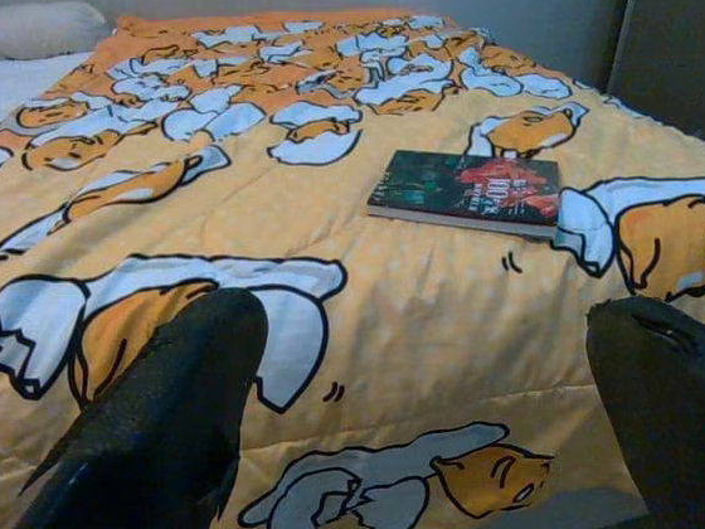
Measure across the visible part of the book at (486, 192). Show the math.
True size: about 19.7 cm
Edge pixels: (381, 181), (558, 201)
Size in the image = sqrt((558 - 381)^2 + (201 - 181)^2) = 178 px
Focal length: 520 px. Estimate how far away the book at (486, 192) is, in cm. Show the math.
Depth = focal length * true size / size in the image = 520 * 19.7 / 178 = 57.6 cm
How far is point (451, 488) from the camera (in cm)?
60.2
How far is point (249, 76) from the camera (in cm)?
102.6
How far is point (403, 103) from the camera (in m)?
0.83
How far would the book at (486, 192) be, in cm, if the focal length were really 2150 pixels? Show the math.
Depth = focal length * true size / size in the image = 2150 * 19.7 / 178 = 237.9 cm
